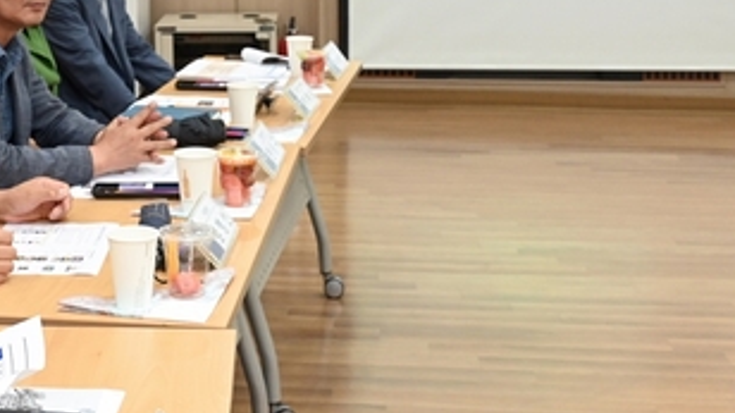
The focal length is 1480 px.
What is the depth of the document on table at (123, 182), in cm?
306.4
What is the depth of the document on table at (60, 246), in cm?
255.8
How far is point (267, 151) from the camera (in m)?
3.213
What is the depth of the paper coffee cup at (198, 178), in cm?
285.7
